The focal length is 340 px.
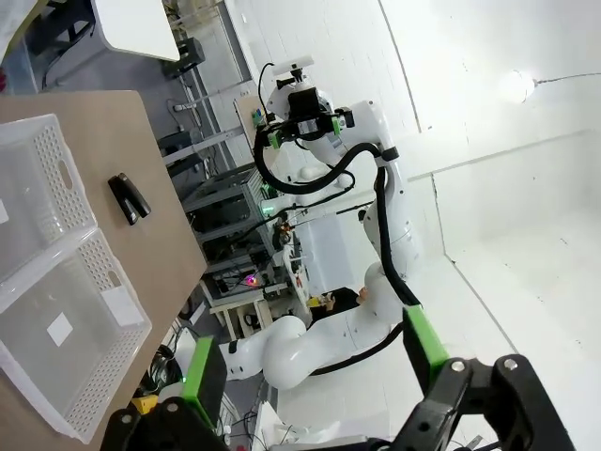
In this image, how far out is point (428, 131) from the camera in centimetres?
375.2

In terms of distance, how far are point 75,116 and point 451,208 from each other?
428.9cm

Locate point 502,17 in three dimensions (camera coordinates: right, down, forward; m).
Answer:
(2.457, -2.613, 3.070)

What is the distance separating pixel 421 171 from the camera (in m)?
3.962

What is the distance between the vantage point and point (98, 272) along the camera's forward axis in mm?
537

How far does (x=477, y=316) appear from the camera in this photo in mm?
3149

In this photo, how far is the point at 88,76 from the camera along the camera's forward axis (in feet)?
5.858

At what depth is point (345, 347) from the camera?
808mm

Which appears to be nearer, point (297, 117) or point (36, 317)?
point (36, 317)

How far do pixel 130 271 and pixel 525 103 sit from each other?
460.4cm

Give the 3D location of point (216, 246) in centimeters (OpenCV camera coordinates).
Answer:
(-73.4, 13.5, 285.8)

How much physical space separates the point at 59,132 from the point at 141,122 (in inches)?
17.50

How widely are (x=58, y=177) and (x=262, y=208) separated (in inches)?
80.66

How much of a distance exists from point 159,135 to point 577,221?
16.975 ft

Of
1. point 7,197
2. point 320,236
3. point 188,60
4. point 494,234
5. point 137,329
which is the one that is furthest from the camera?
point 494,234

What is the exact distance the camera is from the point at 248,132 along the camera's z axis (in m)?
2.182

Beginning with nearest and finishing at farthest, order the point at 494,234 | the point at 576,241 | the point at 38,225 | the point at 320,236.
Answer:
the point at 38,225 < the point at 320,236 < the point at 576,241 < the point at 494,234

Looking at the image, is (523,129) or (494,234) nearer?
(523,129)

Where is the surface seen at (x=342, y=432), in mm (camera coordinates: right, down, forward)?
(162, 817, 1210)

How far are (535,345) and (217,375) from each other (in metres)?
3.356

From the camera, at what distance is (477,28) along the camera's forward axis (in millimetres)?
3178

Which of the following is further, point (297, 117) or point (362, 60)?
point (362, 60)

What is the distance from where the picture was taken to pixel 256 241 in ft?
9.382
